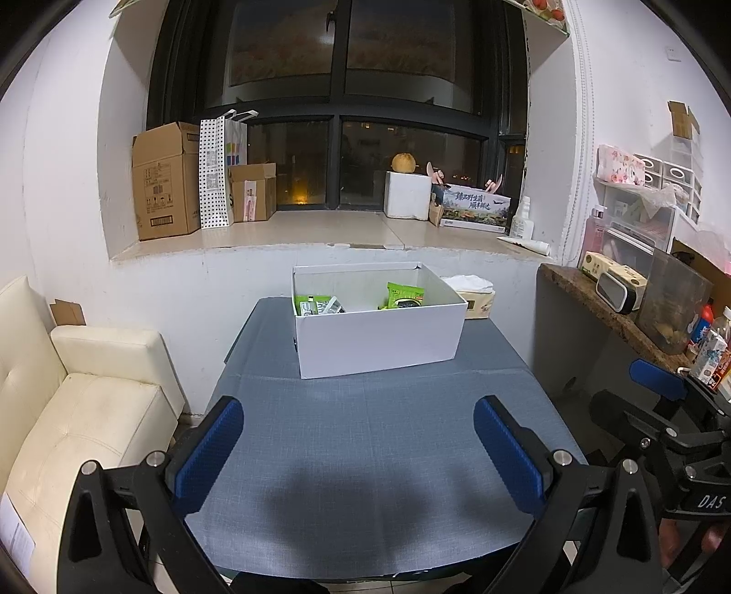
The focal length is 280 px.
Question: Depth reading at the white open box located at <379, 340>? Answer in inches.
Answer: 17.2

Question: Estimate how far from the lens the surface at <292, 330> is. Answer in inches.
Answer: 22.1

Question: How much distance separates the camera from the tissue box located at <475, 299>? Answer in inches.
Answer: 24.0

